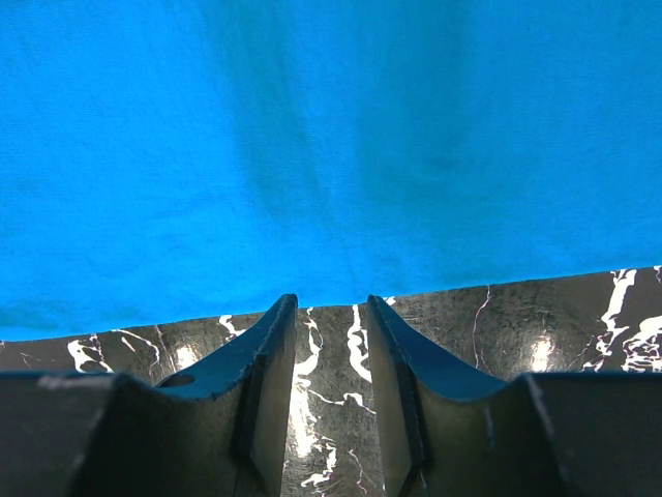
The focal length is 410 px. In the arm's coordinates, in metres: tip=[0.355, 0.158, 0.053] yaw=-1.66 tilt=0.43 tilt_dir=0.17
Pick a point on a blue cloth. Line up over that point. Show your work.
Blue cloth: at (210, 157)
Going straight down, the gripper lands at: (342, 255)
Error right in the picture: about -0.054 m
Error up in the picture: about 0.045 m
Picture right, in the arm's axes = (cos(yaw), sin(yaw)) = (cos(-1.66), sin(-1.66)) = (-0.089, -0.996)
Picture up, in the arm's axes = (-sin(yaw), cos(yaw)) = (0.996, -0.089)
Move = error right * picture right + error up * picture up = -0.054 * (-0.089, -0.996) + 0.045 * (0.996, -0.089) = (0.050, 0.050) m
Goal = tip + move = (0.355, 0.158) + (0.050, 0.050) = (0.405, 0.208) m
Distance to move = sqrt(0.050^2 + 0.050^2) = 0.071 m
Lined up already (within 0.02 m)? 0.071 >= 0.02, so no
